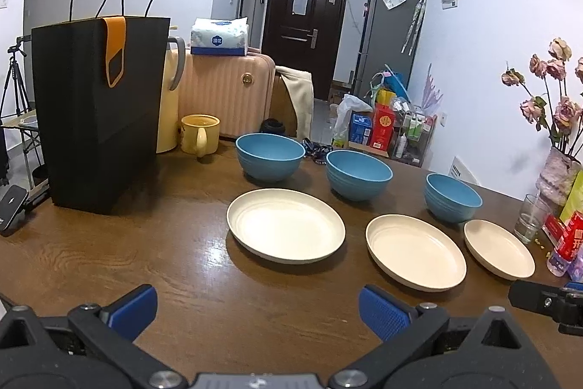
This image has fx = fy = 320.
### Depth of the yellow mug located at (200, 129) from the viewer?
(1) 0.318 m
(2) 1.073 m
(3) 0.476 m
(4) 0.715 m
4

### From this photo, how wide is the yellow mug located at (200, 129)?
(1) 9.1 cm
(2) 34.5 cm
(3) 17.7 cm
1

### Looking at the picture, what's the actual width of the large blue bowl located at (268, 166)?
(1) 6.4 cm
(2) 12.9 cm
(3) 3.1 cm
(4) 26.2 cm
2

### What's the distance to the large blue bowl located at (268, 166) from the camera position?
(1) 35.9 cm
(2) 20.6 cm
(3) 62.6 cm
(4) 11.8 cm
3

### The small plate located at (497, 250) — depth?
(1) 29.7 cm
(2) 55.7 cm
2

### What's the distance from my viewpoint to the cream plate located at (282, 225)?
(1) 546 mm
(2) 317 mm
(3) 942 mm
1

